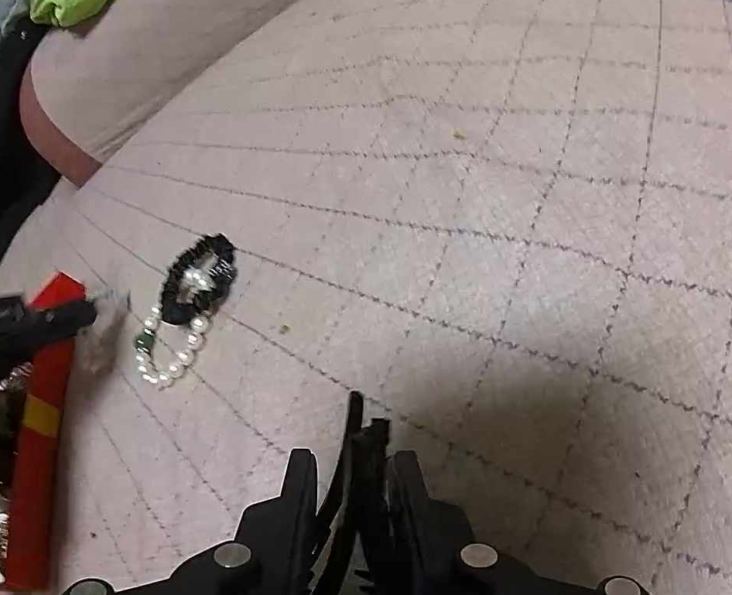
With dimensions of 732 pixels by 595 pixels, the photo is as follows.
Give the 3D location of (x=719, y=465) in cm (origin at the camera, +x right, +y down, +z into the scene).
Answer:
(8.5, 3.7, 8.5)

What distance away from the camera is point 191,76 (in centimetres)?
52.3

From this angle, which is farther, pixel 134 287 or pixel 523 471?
pixel 134 287

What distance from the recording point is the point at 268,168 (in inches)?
10.78

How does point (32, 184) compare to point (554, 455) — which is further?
point (32, 184)

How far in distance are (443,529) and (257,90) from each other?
351 mm

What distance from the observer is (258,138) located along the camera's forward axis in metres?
0.30

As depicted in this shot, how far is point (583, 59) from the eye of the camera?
175mm

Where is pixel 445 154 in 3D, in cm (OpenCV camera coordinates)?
(3.4, -6.1, 19.3)

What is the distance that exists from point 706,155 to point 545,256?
0.07 meters

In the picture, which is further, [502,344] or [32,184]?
[32,184]

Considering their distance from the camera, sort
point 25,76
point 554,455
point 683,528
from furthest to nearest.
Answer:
1. point 25,76
2. point 554,455
3. point 683,528

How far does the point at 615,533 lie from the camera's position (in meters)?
0.09

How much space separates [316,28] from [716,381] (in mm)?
375

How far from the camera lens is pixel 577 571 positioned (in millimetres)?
94

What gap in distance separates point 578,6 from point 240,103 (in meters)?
0.26

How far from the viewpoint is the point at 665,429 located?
3.84 inches

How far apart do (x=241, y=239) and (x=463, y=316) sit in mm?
148

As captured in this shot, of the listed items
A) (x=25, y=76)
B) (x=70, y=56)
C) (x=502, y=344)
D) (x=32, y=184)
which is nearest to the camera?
(x=502, y=344)

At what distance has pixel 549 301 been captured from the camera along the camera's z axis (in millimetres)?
136

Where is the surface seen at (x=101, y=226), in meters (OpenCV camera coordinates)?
(-0.258, -0.075, 0.412)

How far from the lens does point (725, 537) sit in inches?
2.98
